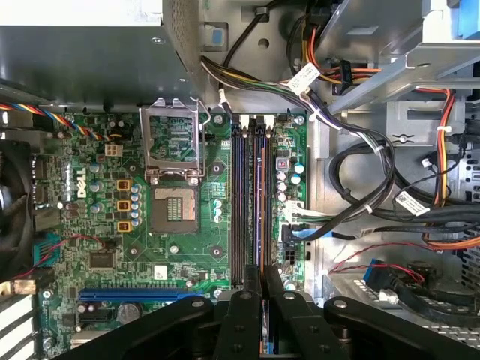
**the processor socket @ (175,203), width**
Approximately 4.0cm

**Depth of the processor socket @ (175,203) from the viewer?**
Approximately 26.5cm

